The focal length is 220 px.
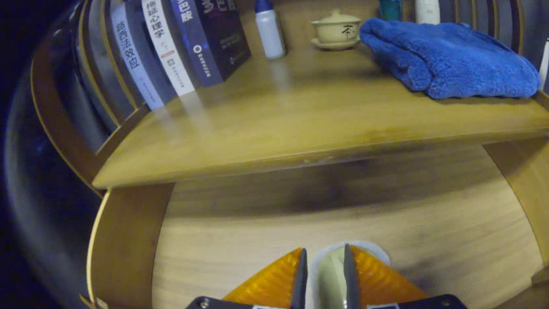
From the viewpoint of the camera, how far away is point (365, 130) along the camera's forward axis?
0.442 ft

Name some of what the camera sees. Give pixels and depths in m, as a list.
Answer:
- counter (309, 115): 0.167 m
- open drawer (362, 220): 0.203 m

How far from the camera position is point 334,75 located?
22.0 cm

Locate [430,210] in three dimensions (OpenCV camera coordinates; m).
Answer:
(0.165, 0.069, 0.181)

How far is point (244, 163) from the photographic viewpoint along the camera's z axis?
0.481ft

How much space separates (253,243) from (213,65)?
0.274m

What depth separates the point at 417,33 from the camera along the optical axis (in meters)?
0.144

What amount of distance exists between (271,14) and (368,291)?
38.8 centimetres

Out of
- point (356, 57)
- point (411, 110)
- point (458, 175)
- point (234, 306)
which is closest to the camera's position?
point (234, 306)

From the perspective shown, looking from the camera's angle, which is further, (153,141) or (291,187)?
(291,187)

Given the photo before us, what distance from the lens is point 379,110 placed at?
0.148 m

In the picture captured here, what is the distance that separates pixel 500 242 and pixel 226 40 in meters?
0.495

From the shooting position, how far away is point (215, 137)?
18.3 centimetres

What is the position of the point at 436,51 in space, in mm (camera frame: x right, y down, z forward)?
(118, -99, 117)

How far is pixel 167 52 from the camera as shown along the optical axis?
0.267 m

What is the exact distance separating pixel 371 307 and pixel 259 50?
47.6 cm

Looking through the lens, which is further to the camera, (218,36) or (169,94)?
(169,94)

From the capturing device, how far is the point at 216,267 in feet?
0.699
